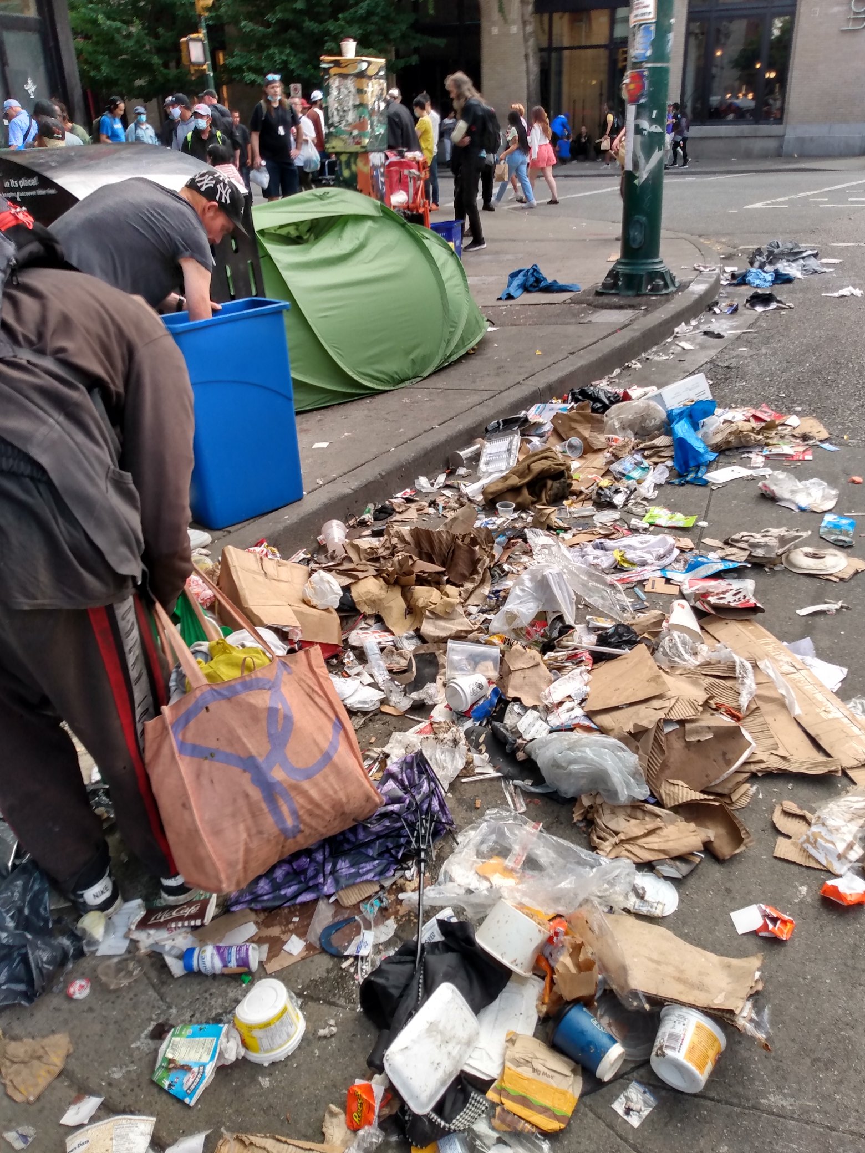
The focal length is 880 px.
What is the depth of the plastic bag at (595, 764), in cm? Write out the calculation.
Edge pixels: (526, 752), (642, 771)
Physical size ≈ 32.5 cm
Size in the image = √((642 - 526)² + (771 - 752)²) = 118 px
Distance from the camera = focal length × physical size / size in the image = 880 × 32.5 / 118 = 242.4 cm
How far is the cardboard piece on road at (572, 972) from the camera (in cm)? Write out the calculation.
Edge pixels: (572, 935), (572, 1000)
Physical size ≈ 13.6 cm
Size in the image = 1000 - 935 = 65 px
Distance from the camera = focal length × physical size / size in the image = 880 × 13.6 / 65 = 184.1 cm
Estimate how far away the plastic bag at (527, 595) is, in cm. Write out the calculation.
Edge pixels: (490, 622), (574, 622)
Physical size ≈ 31.9 cm
Size in the image = 574 - 490 = 84 px
Distance from the camera = focal length × physical size / size in the image = 880 × 31.9 / 84 = 334.2 cm
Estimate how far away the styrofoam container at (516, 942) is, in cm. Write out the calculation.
Edge pixels: (481, 923), (540, 952)
Physical size ≈ 14.1 cm
Size in the image = √((540 - 481)² + (952 - 923)²) = 66 px
Distance from the camera = focal length × physical size / size in the image = 880 × 14.1 / 66 = 188.0 cm
